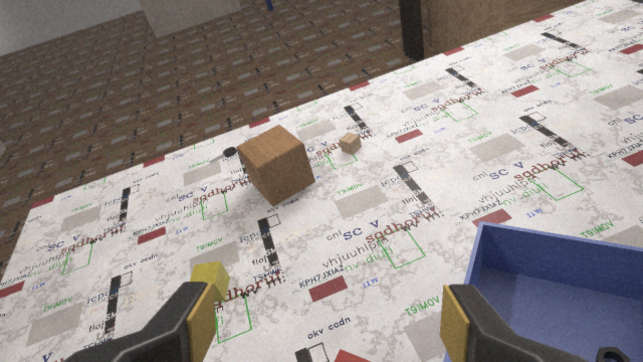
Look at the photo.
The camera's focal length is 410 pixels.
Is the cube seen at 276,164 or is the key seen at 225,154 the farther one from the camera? Measured from the camera, the farther of the cube seen at 276,164 and the key seen at 225,154 is the key.
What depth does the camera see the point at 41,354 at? The point at 41,354 has a depth from the camera of 36.7 cm.
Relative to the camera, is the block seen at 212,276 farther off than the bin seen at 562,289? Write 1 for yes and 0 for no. 1
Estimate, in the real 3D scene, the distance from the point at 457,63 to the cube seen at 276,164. The point at 457,63 and the cube seen at 276,164 sit about 34.2 cm from each other.
